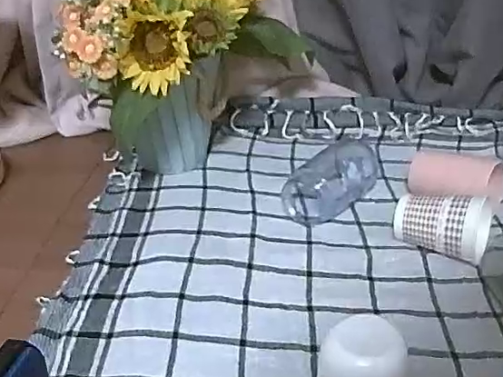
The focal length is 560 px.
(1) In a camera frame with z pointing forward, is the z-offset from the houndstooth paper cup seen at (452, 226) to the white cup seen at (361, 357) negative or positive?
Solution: negative
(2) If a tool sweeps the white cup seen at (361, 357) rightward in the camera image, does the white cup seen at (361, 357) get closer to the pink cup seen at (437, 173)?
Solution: yes
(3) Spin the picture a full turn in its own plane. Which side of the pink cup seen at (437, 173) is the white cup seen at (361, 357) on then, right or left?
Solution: left
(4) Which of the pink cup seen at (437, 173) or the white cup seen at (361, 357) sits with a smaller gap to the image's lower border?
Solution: the white cup
